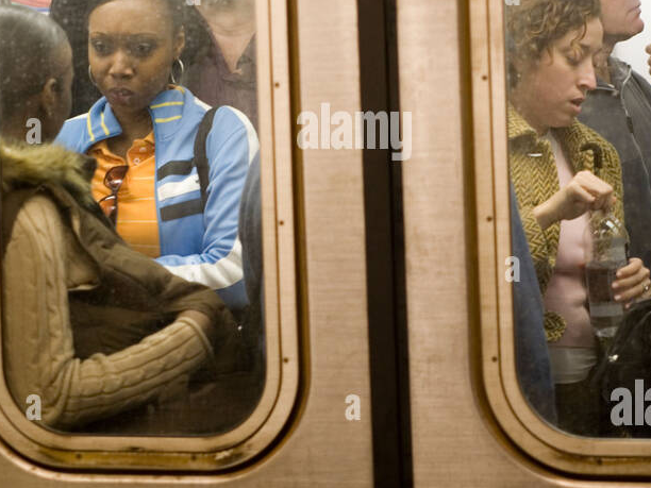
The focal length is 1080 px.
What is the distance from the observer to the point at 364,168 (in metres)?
2.31

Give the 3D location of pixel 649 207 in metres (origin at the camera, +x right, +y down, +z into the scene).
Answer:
(0.68, -0.08, 2.26)

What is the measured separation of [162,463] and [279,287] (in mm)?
477

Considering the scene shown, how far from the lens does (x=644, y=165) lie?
2.25 meters

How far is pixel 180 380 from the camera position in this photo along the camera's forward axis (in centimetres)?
243

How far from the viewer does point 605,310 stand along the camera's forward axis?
2.30m

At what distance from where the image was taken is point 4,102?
240 centimetres

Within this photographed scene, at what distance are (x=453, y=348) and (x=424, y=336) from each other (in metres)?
0.07

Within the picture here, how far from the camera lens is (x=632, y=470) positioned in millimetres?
2300

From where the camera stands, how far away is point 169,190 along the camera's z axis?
2.40 m

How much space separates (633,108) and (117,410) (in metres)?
1.31

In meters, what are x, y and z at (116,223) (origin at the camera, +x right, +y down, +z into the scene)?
(-0.46, -0.05, 2.43)

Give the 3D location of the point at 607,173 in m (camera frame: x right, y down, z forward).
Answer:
(0.60, -0.15, 2.27)

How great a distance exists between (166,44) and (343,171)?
48cm

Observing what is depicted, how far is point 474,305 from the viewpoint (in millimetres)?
2324

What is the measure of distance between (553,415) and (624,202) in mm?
478

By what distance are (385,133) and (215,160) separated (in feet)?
1.24

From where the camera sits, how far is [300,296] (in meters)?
2.38
